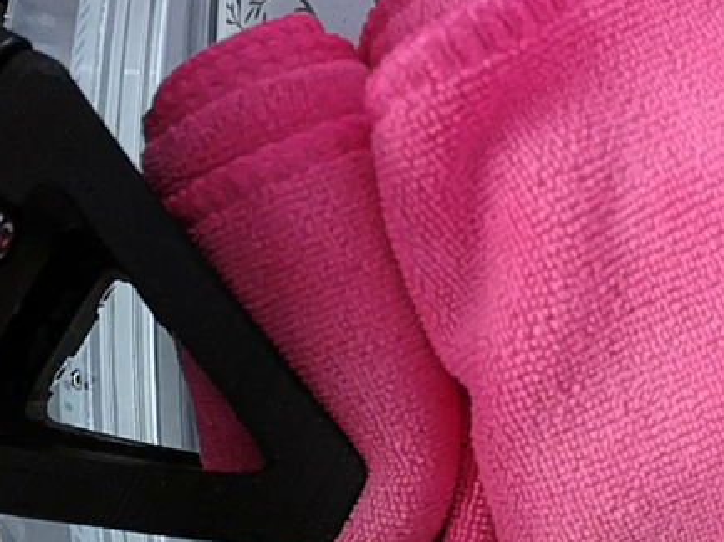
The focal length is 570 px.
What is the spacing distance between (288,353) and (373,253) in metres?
0.02

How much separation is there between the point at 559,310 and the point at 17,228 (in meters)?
0.07

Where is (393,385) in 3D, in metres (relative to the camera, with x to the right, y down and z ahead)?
(0.004, 0.016, 0.077)

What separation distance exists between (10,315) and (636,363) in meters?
0.08

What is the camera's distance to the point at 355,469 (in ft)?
0.25

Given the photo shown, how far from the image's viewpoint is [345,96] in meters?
0.07

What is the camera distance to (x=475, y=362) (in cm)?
7.3

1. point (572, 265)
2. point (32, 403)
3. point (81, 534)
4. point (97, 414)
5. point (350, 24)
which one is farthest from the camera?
point (81, 534)

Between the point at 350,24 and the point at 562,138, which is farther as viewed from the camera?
the point at 350,24

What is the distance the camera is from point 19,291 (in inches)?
2.79

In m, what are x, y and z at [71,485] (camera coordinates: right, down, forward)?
(-0.037, 0.028, 0.063)

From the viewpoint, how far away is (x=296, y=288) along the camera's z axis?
75mm

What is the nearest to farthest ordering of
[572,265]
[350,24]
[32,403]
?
[572,265] → [32,403] → [350,24]

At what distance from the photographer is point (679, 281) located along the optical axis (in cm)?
6.2

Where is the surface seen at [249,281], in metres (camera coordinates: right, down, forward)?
(-0.015, 0.001, 0.075)

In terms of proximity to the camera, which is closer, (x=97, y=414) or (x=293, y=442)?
(x=293, y=442)

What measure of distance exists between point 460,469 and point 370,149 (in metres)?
0.05

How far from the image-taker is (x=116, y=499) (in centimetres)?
6.5

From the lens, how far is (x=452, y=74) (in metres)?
0.07

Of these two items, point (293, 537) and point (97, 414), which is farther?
point (97, 414)

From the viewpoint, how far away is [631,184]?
0.209ft

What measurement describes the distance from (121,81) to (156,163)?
0.585ft

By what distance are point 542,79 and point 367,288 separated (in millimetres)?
36
